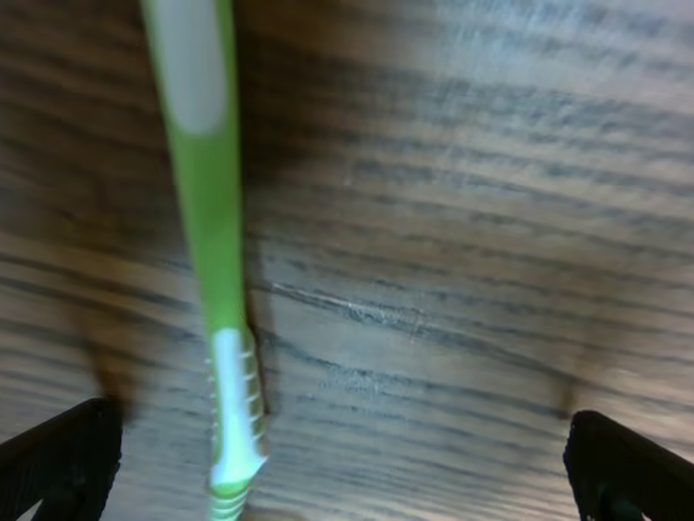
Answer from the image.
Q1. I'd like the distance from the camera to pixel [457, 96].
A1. Approximately 70 millimeters.

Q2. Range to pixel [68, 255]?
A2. Somewhere near 81 millimeters.

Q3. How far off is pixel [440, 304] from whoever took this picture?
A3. About 88 millimeters from the camera.

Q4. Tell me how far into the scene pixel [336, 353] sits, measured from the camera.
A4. Around 93 millimeters.

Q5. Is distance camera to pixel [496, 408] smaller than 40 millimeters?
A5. No

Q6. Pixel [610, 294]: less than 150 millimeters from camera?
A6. Yes

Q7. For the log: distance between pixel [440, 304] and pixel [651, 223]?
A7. roughly 39 millimeters

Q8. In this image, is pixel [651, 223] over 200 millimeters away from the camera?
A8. No

